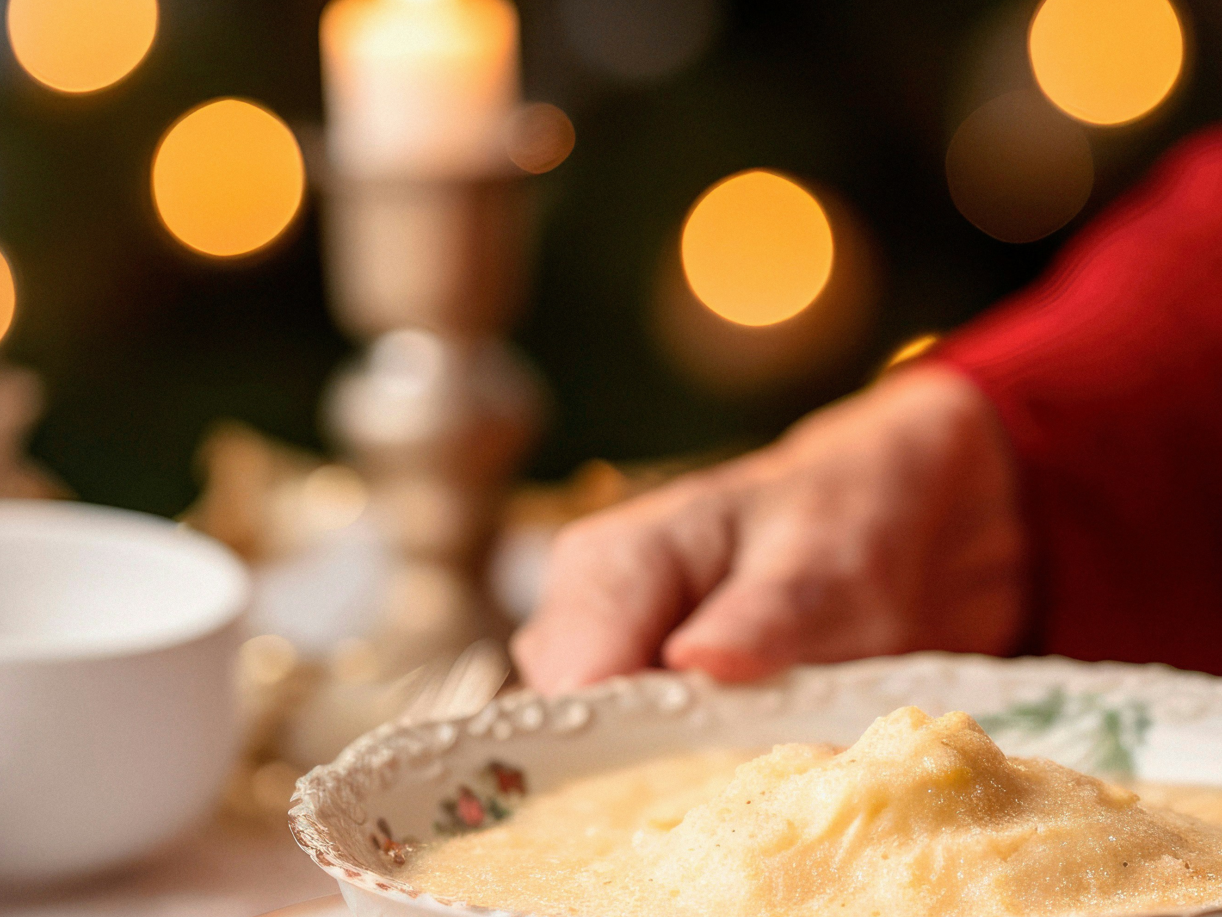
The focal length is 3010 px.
* **the white ceramic cup located at 33,668 depth (from camera):** 25.7 inches
* **depth of the brass candle holder located at 436,376:** 34.1 inches
* **camera-to-surface at 162,754 distance:** 26.7 inches
* **nearer item, the surface at 904,817 vs the surface at 303,507:** The surface at 904,817
* **line length the brass candle holder located at 436,376 to the white ceramic cup located at 33,668:** 9.3 inches
* **Distance (the surface at 904,817, the surface at 162,754):** 9.7 inches
* **the surface at 1009,528 camera distance:** 30.4 inches
